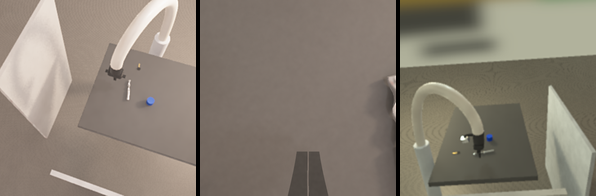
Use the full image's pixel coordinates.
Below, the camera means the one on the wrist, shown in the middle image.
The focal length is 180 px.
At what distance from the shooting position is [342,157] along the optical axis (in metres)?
0.164

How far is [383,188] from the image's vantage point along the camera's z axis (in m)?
0.169

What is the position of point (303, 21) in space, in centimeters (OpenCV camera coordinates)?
(0.5, -6.0, 14.2)

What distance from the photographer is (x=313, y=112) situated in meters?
0.156

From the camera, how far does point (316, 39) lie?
0.144 metres

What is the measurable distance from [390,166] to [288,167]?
94 millimetres

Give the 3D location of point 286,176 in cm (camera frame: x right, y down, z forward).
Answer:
(-1.0, 7.3, 16.9)

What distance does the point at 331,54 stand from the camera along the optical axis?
0.479 feet

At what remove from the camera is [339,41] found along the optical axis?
0.144m

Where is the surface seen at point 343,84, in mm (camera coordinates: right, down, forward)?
(39, -11, 150)

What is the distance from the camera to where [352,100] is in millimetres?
153

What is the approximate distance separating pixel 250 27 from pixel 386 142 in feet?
0.497

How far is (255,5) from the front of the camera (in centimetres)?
14.1

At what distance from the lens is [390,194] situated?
0.558ft
